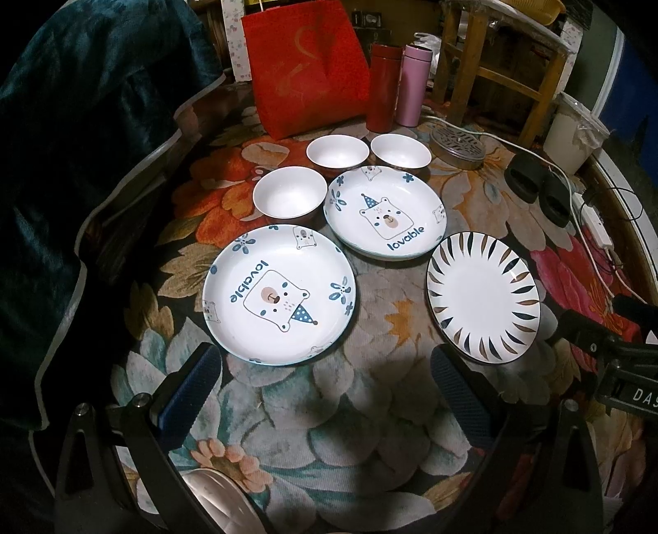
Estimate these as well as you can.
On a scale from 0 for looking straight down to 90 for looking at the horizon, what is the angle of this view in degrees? 30 deg
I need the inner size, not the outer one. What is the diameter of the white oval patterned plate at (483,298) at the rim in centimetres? 18.3 centimeters
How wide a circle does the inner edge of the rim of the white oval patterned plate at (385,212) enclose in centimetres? 17.7 centimeters
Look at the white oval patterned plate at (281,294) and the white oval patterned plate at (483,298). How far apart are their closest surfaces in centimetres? 9.9 centimeters
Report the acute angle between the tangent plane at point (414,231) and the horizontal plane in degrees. 1 deg
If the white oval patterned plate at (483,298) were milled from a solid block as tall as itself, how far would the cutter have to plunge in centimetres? 2.5 centimeters
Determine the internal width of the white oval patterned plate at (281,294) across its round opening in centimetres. 17.6 centimeters
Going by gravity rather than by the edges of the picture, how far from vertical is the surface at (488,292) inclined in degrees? 89 deg
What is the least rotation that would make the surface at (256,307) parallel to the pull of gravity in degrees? 90 deg
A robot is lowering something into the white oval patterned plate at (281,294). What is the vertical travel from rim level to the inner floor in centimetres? 2.8 centimeters
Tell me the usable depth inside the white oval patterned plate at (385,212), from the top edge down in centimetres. 2.9 centimeters
